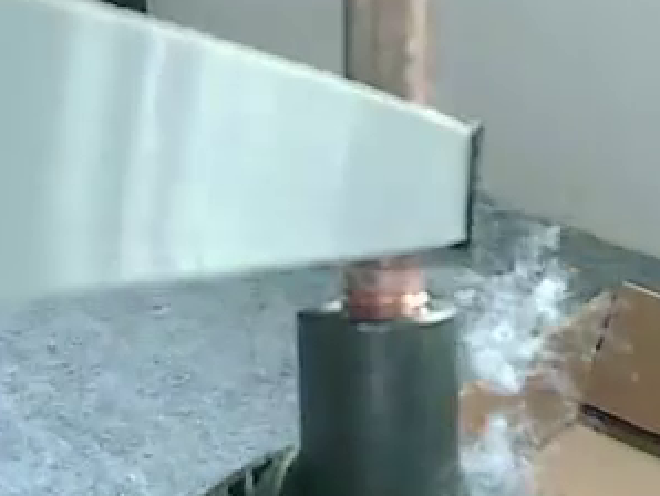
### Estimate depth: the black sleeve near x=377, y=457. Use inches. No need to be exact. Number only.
4

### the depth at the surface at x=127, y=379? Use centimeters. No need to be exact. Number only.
42

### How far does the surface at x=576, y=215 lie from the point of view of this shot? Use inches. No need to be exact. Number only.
22

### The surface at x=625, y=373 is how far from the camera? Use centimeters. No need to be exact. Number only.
36

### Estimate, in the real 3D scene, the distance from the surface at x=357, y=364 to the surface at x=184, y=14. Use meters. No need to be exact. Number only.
0.68

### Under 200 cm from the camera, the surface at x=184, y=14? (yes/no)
Yes.

